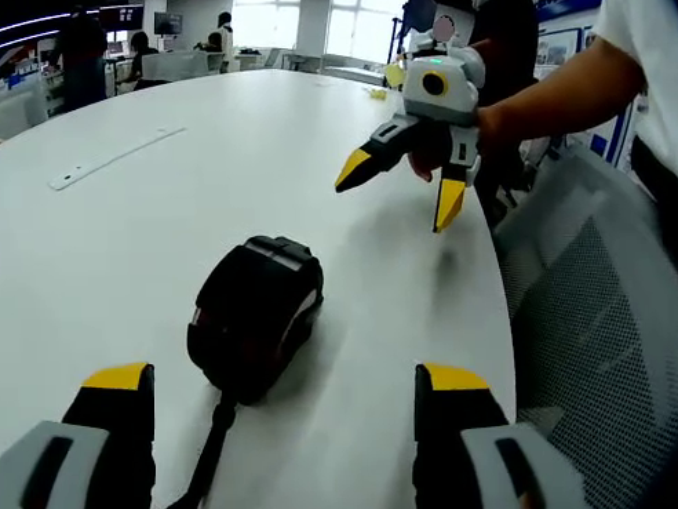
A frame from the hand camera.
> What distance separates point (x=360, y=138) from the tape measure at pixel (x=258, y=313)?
55.5cm.
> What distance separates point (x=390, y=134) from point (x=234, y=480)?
30.7cm.
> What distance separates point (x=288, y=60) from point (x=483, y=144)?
578.5cm.
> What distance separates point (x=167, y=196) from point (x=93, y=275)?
14.2cm.
